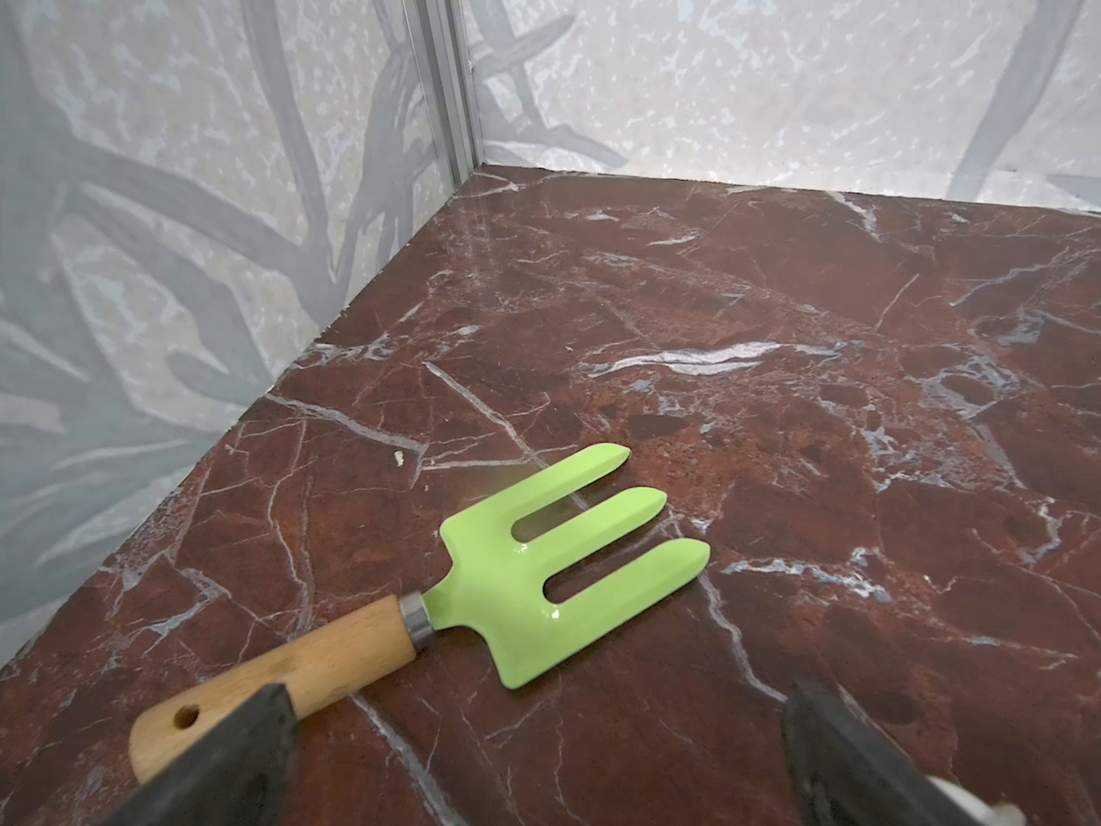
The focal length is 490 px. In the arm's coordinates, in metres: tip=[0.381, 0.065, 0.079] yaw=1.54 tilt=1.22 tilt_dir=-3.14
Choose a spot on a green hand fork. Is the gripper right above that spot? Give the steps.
Green hand fork: at (489, 596)
Spot straight below the gripper: (557, 781)
Gap right in the picture: about -0.023 m
Gap up in the picture: about 0.052 m
Picture right, in the arm's axes = (cos(yaw), sin(yaw)) = (cos(1.54), sin(1.54)) = (0.031, 1.000)
Picture up, in the arm's axes = (-sin(yaw), cos(yaw)) = (-1.000, 0.031)
Move = gap right * picture right + gap up * picture up = -0.023 * (0.031, 1.000) + 0.052 * (-1.000, 0.031) = (-0.053, -0.021) m
Goal = tip + move = (0.381, 0.065) + (-0.053, -0.021) = (0.328, 0.044) m
Distance to move = sqrt((-0.053)^2 + (-0.021)^2) = 0.057 m
Lined up (within 0.02 m)? 0.057 >= 0.02, so no
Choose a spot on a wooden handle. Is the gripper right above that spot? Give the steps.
Wooden handle: at (359, 647)
Spot straight below the gripper: (557, 781)
Gap right in the picture: about -0.062 m
Gap up in the picture: about 0.031 m
Picture right, in the arm's axes = (cos(yaw), sin(yaw)) = (cos(1.54), sin(1.54)) = (0.031, 1.000)
Picture up, in the arm's axes = (-sin(yaw), cos(yaw)) = (-1.000, 0.031)
Move = gap right * picture right + gap up * picture up = -0.062 * (0.031, 1.000) + 0.031 * (-1.000, 0.031) = (-0.033, -0.061) m
Goal = tip + move = (0.381, 0.065) + (-0.033, -0.061) = (0.348, 0.004) m
Distance to move = sqrt((-0.033)^2 + (-0.061)^2) = 0.069 m
Lined up (within 0.02 m)? 0.069 >= 0.02, so no
